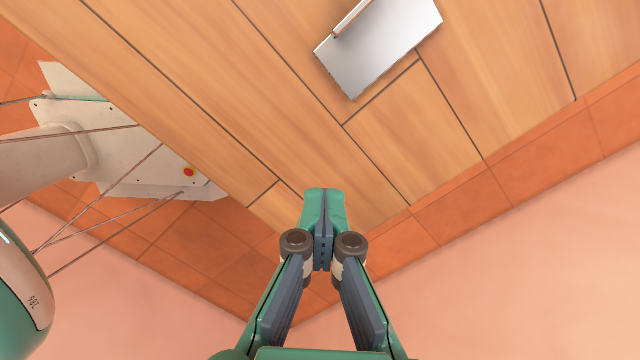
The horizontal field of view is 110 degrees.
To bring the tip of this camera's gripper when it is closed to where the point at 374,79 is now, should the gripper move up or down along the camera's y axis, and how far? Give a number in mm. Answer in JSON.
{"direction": "up", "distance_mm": 111}

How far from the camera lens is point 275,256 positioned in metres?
1.31

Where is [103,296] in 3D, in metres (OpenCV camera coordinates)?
(-1.097, 0.590, 1.145)

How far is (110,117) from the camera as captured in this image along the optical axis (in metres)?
0.72

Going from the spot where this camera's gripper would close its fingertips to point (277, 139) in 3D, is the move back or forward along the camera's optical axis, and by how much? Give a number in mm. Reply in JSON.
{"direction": "forward", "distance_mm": 100}

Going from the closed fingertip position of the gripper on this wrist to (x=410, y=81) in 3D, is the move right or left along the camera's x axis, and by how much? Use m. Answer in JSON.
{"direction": "right", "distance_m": 0.081}

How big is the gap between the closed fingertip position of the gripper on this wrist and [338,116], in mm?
123

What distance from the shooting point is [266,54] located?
0.649 feet

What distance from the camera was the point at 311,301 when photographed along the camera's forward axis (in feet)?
4.95

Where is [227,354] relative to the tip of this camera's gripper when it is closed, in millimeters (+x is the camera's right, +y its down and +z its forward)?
(-26, 24, -76)

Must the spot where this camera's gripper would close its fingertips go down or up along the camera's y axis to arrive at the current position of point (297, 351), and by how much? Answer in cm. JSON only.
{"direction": "down", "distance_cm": 1.9}

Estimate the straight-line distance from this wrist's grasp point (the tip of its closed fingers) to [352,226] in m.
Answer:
0.16

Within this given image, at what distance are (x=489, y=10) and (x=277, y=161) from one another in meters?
0.23

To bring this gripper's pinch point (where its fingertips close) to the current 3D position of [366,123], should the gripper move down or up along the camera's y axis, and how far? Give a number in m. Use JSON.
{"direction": "up", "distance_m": 0.078}

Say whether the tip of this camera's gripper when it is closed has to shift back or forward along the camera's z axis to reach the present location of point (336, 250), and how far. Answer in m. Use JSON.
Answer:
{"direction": "back", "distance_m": 0.038}

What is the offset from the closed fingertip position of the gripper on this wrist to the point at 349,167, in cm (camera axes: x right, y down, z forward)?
(3.1, -3.5, 11.4)

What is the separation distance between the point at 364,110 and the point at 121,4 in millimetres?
220

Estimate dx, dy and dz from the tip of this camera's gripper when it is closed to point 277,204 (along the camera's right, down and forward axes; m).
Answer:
(-0.053, 0.008, 0.138)

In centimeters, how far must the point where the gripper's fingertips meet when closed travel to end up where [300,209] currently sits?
14.4

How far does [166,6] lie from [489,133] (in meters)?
0.31
